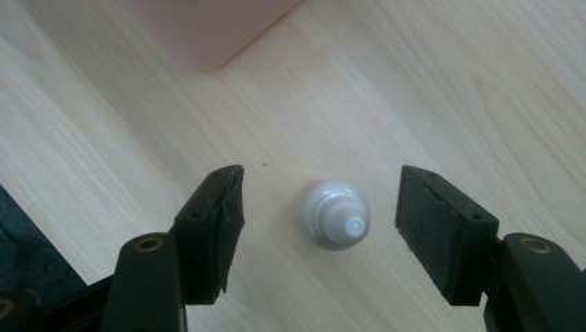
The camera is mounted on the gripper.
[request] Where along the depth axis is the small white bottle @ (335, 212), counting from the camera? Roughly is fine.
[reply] Maybe 4 in.
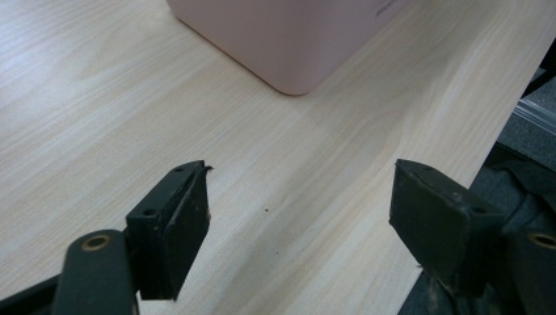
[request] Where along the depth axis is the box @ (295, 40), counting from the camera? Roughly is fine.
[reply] Maybe 6 in.
